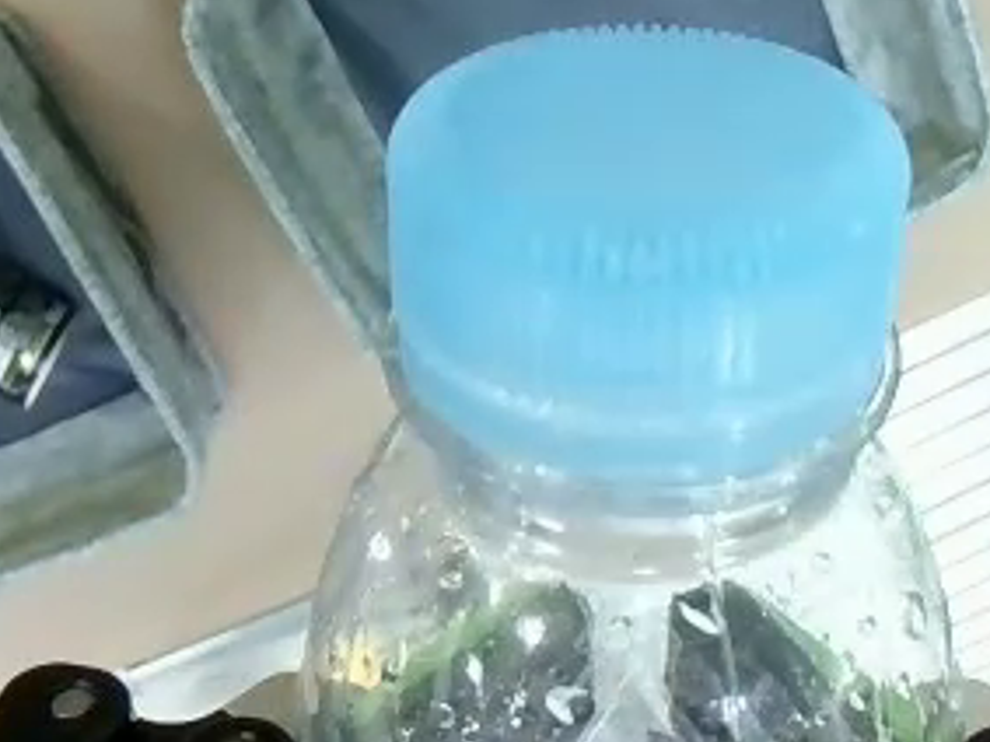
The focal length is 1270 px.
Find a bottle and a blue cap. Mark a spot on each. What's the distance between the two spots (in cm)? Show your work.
Bottle: at (631, 733), depth ≈ 8.8 cm
Blue cap: at (645, 232), depth ≈ 7.8 cm
Difference across the image ≈ 3.6 cm
Depth difference = 8.8 - 7.8 = 1.0 cm
Distance = sqrt(difference across the image^2 + depth difference^2) = sqrt(3.6^2 + 1.0^2) = 3.7 cm
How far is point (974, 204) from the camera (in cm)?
60.7
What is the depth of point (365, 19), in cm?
54.5
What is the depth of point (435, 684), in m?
0.095
